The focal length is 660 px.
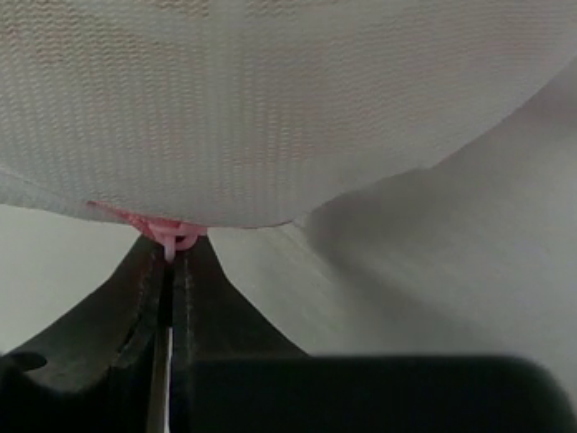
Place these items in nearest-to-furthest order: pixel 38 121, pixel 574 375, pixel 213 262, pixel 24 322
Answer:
pixel 38 121 → pixel 213 262 → pixel 574 375 → pixel 24 322

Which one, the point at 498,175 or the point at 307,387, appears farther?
the point at 498,175

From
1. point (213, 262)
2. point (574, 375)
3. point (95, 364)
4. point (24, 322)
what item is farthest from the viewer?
point (24, 322)

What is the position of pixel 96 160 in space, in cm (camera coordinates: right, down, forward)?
(-3.1, -0.9, 10.3)

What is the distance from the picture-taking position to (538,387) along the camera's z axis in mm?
36

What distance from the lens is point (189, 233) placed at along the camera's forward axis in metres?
0.122

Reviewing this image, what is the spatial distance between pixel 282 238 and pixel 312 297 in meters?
0.017

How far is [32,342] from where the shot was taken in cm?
8.2

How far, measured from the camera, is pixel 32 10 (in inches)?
3.24

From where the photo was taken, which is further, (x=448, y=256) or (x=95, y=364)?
(x=448, y=256)

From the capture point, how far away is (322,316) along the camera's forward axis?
16.9cm

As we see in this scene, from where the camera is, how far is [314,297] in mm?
169

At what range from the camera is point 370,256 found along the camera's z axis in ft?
0.532

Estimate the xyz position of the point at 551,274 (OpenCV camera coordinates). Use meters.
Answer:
(0.054, 0.012, 0.146)

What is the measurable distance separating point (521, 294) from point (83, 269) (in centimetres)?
12.6

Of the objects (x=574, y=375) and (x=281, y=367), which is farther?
(x=574, y=375)

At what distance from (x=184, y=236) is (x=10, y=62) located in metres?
0.048

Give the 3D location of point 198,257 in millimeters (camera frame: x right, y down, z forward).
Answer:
(-16, 8, 118)

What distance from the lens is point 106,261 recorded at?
199mm

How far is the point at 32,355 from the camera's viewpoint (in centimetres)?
7.4

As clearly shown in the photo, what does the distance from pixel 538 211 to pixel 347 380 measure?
0.398ft

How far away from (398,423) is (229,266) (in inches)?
5.80
